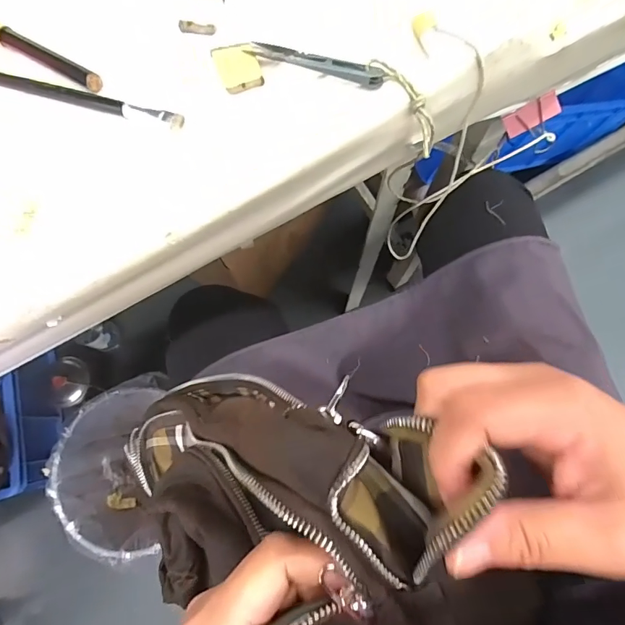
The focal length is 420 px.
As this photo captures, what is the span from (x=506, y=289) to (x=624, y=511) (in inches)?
10.92

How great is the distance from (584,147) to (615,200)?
572mm

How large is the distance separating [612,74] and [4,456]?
1.637 meters

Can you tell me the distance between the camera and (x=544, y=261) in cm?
41.3

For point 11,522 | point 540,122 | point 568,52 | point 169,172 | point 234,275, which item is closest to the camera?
point 169,172

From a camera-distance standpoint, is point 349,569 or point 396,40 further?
point 396,40

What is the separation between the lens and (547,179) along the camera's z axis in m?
1.077

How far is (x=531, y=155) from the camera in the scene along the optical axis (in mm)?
1139

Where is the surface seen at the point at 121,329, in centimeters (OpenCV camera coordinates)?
(-47.0, 4.2, 103.2)

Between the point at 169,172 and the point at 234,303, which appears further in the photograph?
the point at 234,303

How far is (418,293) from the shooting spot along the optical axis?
18.25 inches

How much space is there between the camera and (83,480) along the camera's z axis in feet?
2.363

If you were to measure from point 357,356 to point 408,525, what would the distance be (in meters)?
0.303

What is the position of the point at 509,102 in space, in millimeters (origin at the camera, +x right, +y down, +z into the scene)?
(172, -183, 364)

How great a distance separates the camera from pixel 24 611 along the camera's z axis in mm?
952

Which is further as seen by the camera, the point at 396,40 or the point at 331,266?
the point at 331,266

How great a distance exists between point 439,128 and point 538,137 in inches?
6.93

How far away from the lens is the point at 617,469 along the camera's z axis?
145 mm

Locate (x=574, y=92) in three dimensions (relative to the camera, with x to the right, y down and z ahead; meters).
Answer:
(0.718, -0.603, 1.149)

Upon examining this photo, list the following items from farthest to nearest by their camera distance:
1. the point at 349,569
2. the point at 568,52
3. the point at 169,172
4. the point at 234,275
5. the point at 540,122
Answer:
the point at 234,275
the point at 540,122
the point at 568,52
the point at 169,172
the point at 349,569

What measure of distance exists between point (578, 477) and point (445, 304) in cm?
29.3

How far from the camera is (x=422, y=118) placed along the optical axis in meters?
0.300

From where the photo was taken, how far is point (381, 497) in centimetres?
16.7
